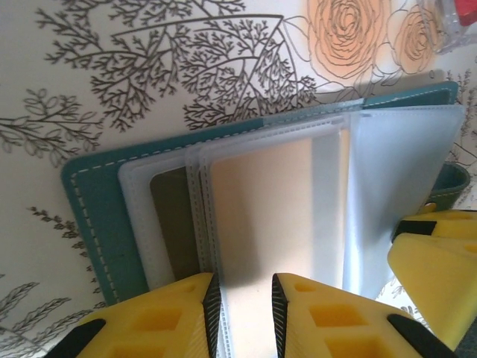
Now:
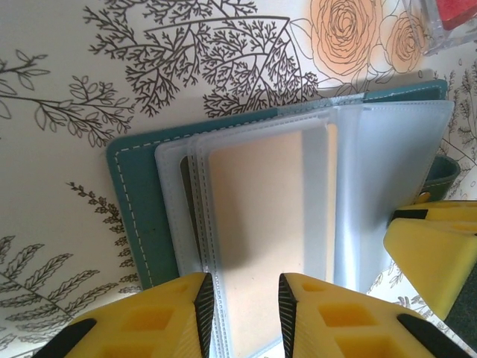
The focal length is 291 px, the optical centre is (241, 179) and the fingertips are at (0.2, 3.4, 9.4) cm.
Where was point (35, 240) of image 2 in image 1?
out of view
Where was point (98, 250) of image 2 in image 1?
[67, 276]
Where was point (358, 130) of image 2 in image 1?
[358, 138]
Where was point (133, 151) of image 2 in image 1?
[94, 171]
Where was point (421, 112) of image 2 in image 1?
[428, 118]
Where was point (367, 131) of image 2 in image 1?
[370, 141]
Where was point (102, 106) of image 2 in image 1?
[64, 122]
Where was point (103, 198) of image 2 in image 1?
[71, 222]
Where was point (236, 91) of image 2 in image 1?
[222, 100]
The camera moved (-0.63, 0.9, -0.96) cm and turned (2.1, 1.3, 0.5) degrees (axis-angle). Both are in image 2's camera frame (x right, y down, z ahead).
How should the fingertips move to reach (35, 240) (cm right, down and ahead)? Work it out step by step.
Match in image 1: out of view, so can't triangulate
Depth by eye ≈ 7.8 cm
Right of the camera = (x − centre x) × depth / focal length = (35 − 241) × 7.8 / 291 = -5.5 cm
Down from the camera = (y − centre y) × depth / focal length = (240 − 179) × 7.8 / 291 = 1.6 cm
Offset = (right, down, depth) − fingertips = (-5.5, 1.6, 7.8) − (0.2, 3.4, 9.4) = (-5.7, -1.8, -1.6) cm
If I closed now, would that point be between the fingertips? no
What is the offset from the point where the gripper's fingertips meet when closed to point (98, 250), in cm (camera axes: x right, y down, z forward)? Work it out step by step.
Match in image 1: (67, 276)
Lens distortion: small
Corrected for the turn = (67, 276) rotated by (-2.1, -1.3, -0.5) degrees = (56, 291)
Disparity in x = 56 − 98 = -42 px
Pixels from centre = 56 − 241 = -185 px
Depth = (focal length × move right − pixels from centre × move ahead) / disparity = (291 × (-0.63) − (-185) × (-0.96)) / (-42) = (-183.33 − 177.6) / (-42) = -360.93 / (-42) = 8.6 cm
Right of the camera = (x − centre x) × depth / focal length = (98 − 241) × 8.6 / 291 = -4.2 cm
Down from the camera = (y − centre y) × depth / focal length = (250 − 179) × 8.6 / 291 = 2.1 cm
Offset = (right, down, depth) − fingertips = (-4.2, 2.1, 8.6) − (0.2, 3.4, 9.4) = (-4.4, -1.3, -0.8) cm
If I closed now, would that point be between the fingertips? maybe
